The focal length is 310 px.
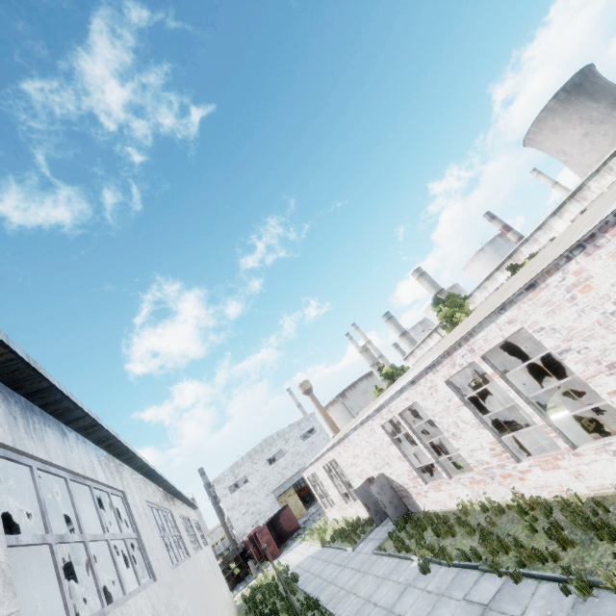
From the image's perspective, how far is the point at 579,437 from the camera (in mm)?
8578

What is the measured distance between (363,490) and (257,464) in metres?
33.1

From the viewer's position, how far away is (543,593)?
258 inches

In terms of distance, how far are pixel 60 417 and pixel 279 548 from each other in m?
38.6

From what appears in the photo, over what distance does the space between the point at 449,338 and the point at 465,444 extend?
14.6 ft

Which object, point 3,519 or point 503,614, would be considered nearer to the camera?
point 503,614

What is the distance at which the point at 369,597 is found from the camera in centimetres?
1151

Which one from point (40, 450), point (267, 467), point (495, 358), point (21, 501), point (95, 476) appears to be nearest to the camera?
point (40, 450)

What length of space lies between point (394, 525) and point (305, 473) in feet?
50.2

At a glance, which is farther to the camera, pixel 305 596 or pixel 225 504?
pixel 225 504

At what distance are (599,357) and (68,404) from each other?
1076 centimetres

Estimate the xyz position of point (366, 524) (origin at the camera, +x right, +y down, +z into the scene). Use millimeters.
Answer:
(3642, 13516, 19266)

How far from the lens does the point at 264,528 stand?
105ft

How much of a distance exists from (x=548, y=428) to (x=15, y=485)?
13.1 metres

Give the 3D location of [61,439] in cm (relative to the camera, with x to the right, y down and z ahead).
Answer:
(-421, 224, 525)

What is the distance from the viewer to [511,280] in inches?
469

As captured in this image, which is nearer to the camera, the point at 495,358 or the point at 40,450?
the point at 40,450

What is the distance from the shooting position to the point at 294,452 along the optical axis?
160 ft

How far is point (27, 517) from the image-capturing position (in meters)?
7.80

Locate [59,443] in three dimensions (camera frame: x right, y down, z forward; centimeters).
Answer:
(-411, 224, 509)

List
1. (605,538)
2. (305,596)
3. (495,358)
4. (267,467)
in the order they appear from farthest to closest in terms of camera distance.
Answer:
(267,467)
(305,596)
(495,358)
(605,538)

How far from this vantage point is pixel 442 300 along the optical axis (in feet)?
100

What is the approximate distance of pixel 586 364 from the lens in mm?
7133
